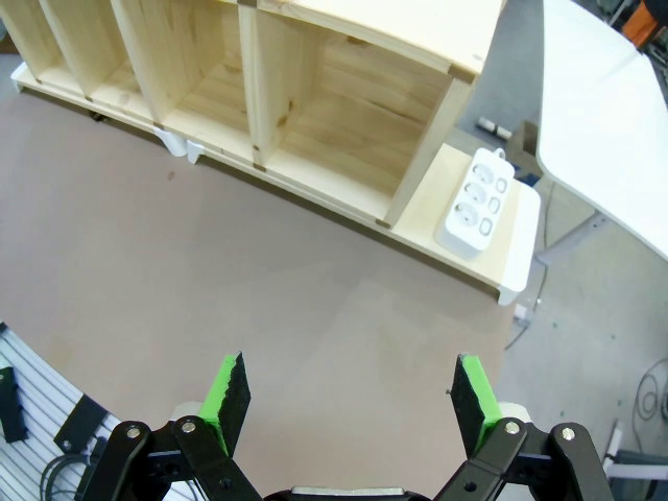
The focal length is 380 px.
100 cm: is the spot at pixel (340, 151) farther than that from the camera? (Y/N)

N

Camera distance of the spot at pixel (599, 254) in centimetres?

Around 171.7 cm

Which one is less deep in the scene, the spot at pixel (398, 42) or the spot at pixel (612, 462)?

The spot at pixel (398, 42)

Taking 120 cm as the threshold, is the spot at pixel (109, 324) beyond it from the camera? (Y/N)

N

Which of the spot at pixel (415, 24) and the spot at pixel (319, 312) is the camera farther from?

The spot at pixel (319, 312)

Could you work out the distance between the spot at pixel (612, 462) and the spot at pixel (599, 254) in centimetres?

Around 111.1 cm

